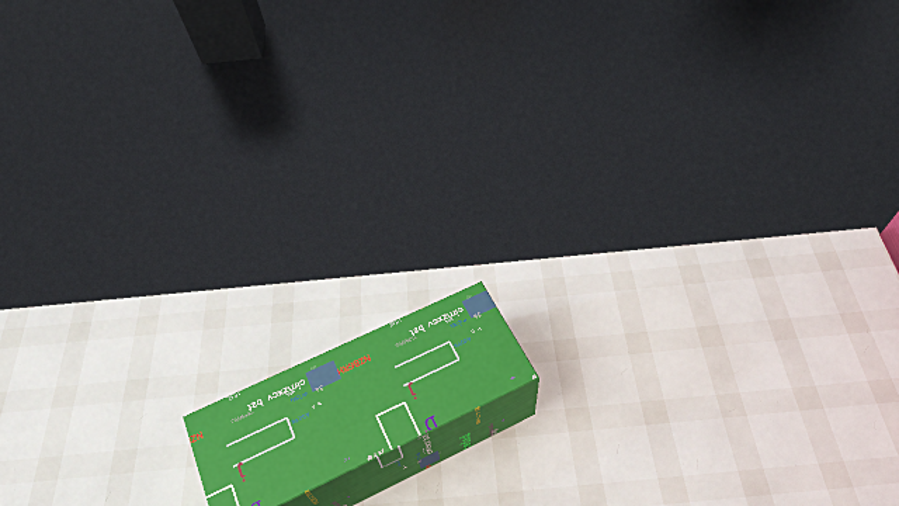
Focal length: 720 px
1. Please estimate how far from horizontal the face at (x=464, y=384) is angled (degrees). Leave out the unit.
0
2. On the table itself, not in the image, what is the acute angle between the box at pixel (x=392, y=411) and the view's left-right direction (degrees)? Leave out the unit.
26
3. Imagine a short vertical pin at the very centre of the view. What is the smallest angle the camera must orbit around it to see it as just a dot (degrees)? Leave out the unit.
33
